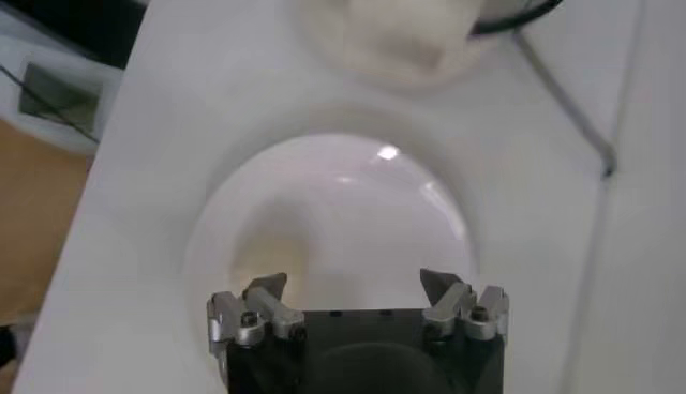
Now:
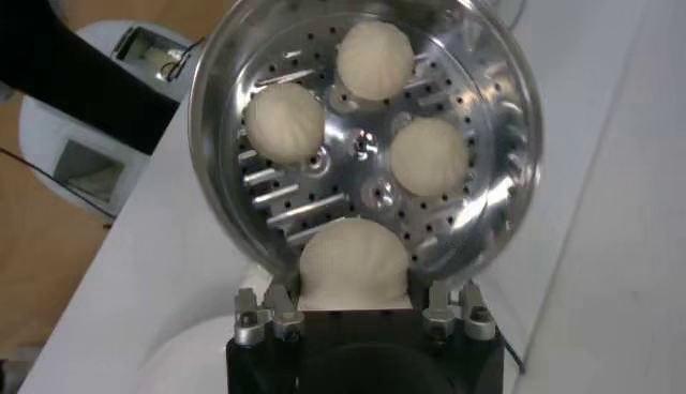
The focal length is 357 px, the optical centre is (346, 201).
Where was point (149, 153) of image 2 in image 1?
[124, 67]
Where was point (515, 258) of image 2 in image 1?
[584, 57]
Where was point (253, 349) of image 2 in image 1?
on the gripper
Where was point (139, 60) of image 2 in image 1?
out of view
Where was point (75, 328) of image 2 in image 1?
[110, 184]
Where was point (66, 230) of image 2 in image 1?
[46, 184]
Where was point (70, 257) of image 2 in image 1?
[56, 212]
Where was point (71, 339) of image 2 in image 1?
[108, 198]
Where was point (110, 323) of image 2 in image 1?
[151, 174]
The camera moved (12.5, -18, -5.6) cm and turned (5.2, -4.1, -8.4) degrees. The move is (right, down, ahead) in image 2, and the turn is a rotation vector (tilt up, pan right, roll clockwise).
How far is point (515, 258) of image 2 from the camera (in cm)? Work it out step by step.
Same point in image 1: (584, 57)
Lens distortion: small
Corrected for the turn = (584, 57) rotated by (-5.2, 4.1, 8.4) degrees = (632, 125)
Shift in y = 125 - 258 = -133 px
Pixels from centre = 125 - 201 = -76 px
Depth = (focal length × move down - pixels from centre × move ahead) / shift = (357 × (-18) - (-76) × (-5.6)) / (-133) = (-6426 - 425.6) / (-133) = -6851.6 / (-133) = 51.5 cm
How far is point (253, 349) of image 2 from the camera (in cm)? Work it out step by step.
Same point in image 1: it moves with the camera, so can't triangulate
Depth by eye ≈ 13.5 cm
